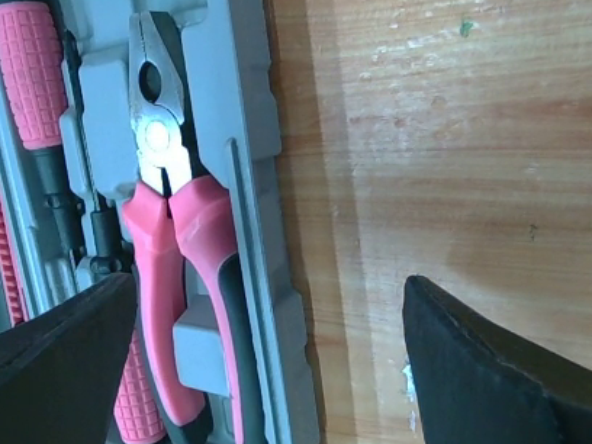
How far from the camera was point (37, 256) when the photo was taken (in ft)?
0.746

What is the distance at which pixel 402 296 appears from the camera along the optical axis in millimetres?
169

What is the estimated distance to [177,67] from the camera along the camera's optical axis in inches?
6.66

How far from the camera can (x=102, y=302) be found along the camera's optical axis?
0.124m

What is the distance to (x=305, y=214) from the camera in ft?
0.593

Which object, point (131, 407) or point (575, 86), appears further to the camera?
point (131, 407)

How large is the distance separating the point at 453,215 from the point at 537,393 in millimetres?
84

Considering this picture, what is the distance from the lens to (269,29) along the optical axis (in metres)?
0.171

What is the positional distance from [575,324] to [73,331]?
12.0 centimetres

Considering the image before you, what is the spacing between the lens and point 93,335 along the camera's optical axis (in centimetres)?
11.9

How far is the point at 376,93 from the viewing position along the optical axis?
157 millimetres

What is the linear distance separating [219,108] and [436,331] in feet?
0.281

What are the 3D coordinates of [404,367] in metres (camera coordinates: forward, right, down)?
(0.175, 0.033, 0.045)

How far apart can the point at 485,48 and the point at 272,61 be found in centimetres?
6.4

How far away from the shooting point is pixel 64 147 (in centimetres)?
20.9

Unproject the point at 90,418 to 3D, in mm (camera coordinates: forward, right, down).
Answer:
(118, -43, 41)

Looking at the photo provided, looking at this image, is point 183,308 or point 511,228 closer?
point 511,228

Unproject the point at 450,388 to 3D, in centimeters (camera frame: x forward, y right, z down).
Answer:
(10.8, 2.9, 3.2)

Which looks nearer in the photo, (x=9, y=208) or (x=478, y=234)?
(x=478, y=234)

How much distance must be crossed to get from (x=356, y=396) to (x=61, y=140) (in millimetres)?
142

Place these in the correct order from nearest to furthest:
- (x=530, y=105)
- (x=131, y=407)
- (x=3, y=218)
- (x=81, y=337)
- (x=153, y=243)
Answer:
1. (x=81, y=337)
2. (x=530, y=105)
3. (x=153, y=243)
4. (x=131, y=407)
5. (x=3, y=218)

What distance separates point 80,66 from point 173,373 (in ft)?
0.369

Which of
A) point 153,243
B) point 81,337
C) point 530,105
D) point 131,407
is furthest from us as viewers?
point 131,407
